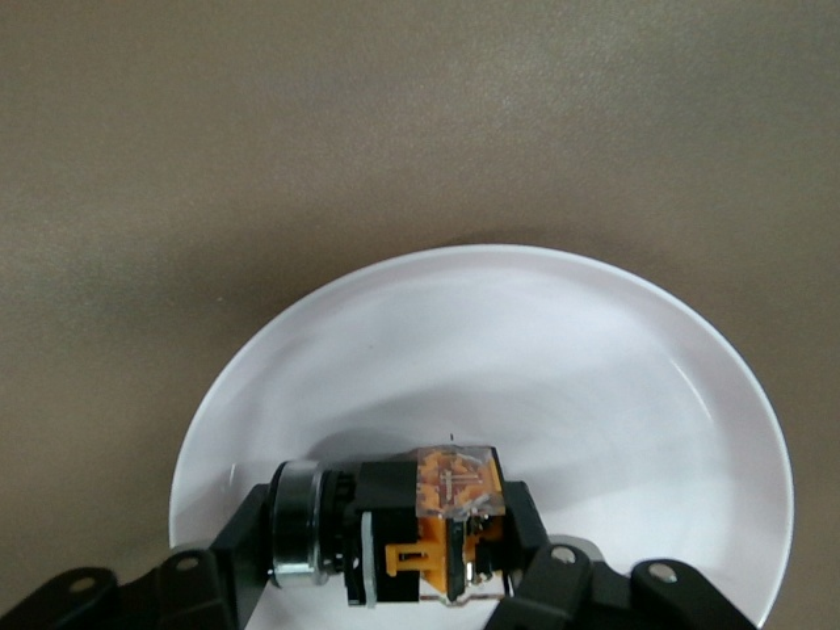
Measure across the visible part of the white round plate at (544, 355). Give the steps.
Real size ~ 16.9 cm
Opposite edges: (218, 377), (786, 455)
Size in the image = sqrt((786 - 218)**2 + (455 - 377)**2) = 573 px
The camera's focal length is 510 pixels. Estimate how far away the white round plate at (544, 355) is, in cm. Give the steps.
Distance = focal length * real size / size in the image = 510 * 16.9 / 573 = 15.0 cm
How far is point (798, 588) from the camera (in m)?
0.179
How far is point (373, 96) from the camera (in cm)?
14.1
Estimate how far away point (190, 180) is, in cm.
14.6
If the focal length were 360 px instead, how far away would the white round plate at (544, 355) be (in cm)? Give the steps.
Distance = focal length * real size / size in the image = 360 * 16.9 / 573 = 10.6 cm
